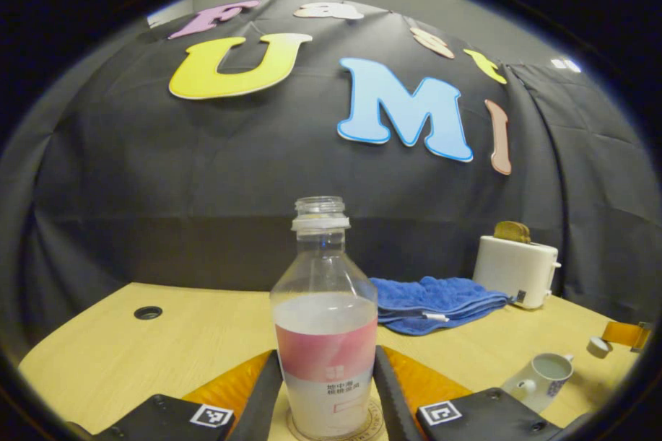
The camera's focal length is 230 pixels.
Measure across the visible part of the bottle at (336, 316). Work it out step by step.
True size ~ 5.3 cm
Edge pixels: (274, 319), (377, 315)
Size in pixels = sqrt((377 - 274)**2 + (319 - 315)**2) = 103 px
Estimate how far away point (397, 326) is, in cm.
34.8
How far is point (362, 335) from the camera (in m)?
0.107
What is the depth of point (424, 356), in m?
0.262
